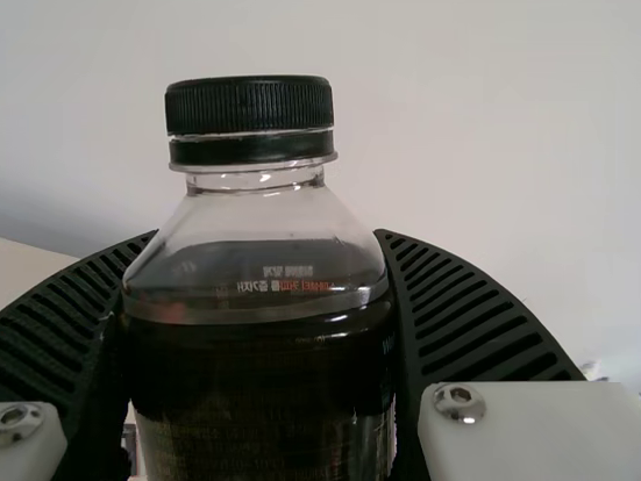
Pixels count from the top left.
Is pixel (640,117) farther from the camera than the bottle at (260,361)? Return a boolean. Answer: true
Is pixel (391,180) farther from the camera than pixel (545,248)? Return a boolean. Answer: false
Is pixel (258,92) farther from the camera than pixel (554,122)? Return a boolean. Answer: false
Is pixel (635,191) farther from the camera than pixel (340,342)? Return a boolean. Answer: true
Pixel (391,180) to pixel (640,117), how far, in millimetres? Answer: 350mm
